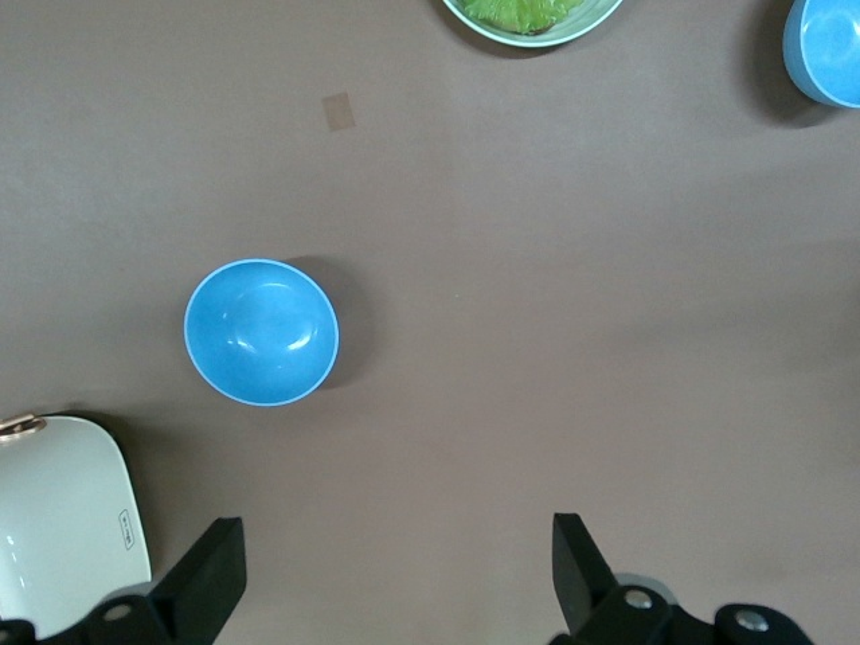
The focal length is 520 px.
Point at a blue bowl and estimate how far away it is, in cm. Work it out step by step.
Location: (261, 323)
Endpoints: (184, 332), (337, 332)
Size in the image = 337 - 184 = 153 px
Physical size ≈ 13.3 cm
Distance from the camera = focal length × physical size / size in the image = 520 × 13.3 / 153 = 45.2 cm
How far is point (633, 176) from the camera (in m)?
0.496
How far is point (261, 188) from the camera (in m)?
0.481
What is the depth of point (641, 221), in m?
0.507
